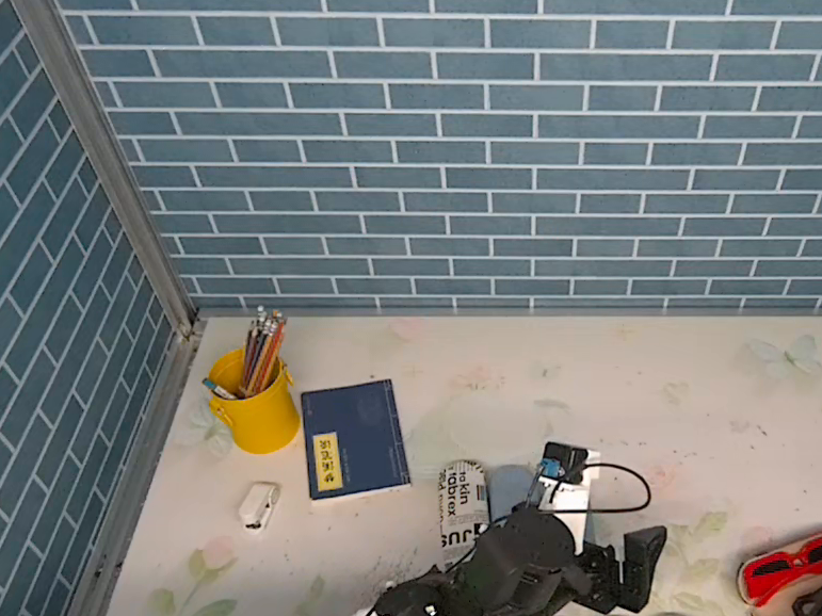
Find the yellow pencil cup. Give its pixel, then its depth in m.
(263, 420), 1.004 m
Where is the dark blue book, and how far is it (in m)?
(356, 439), 1.075 m
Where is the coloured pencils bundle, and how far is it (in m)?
(262, 341), 0.982 m
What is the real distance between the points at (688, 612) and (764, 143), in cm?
61.0
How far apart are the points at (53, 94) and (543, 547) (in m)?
0.83
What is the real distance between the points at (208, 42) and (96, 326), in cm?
39.7
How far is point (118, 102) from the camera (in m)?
0.99
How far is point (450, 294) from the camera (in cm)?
124.6
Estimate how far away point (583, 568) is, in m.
0.68
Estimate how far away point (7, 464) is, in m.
0.85
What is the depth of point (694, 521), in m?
1.00
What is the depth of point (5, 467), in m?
0.85
